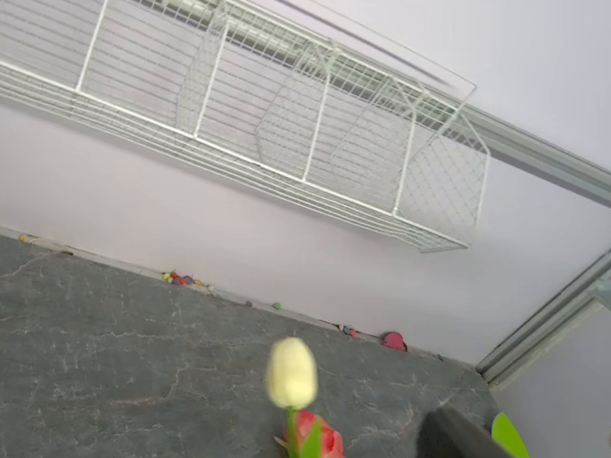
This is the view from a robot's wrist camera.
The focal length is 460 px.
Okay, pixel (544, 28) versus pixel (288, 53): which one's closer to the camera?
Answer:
pixel (288, 53)
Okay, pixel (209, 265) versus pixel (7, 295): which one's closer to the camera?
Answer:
pixel (7, 295)
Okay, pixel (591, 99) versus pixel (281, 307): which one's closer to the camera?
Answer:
pixel (591, 99)
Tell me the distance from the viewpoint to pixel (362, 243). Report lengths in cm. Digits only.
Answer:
79
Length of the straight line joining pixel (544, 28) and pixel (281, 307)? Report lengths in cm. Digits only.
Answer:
52
